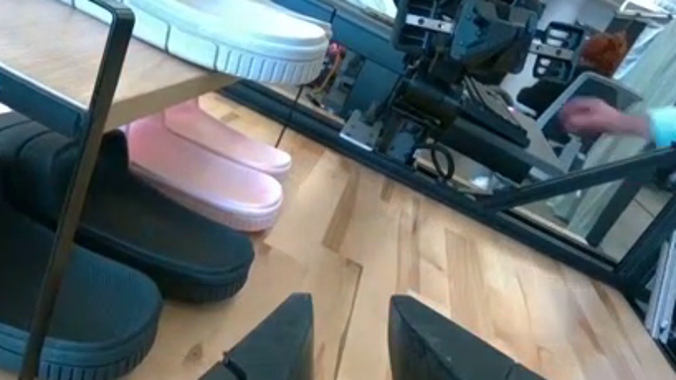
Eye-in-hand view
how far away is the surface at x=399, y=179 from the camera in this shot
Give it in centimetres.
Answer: 68.8 centimetres.
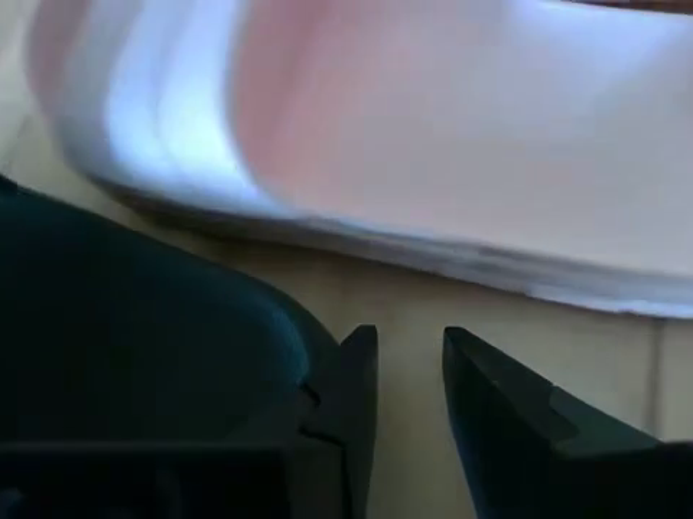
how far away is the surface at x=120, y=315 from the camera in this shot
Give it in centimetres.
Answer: 12.6 centimetres.
